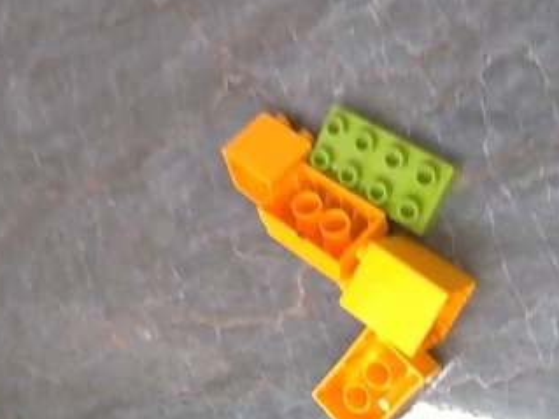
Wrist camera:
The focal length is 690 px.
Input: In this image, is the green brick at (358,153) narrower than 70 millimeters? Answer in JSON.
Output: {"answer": true}
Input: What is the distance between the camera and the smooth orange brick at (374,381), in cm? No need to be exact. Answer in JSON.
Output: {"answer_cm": 29}
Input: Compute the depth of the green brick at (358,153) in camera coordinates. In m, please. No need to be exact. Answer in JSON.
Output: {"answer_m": 0.30}
